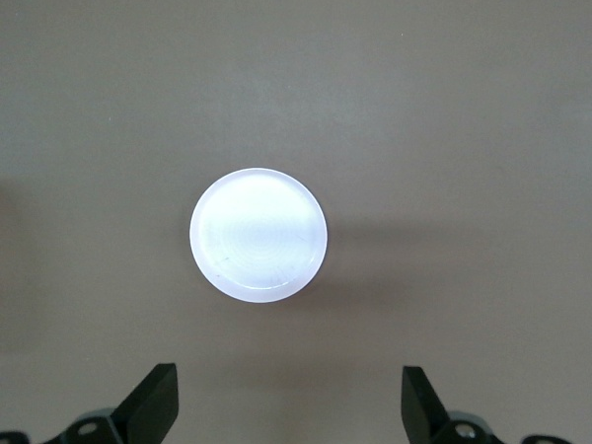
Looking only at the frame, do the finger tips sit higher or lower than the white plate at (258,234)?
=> Lower.
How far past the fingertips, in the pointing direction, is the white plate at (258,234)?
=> 37.0 centimeters.
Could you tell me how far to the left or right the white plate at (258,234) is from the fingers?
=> 6.9 centimeters to the left.
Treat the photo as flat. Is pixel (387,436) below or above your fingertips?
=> Below.
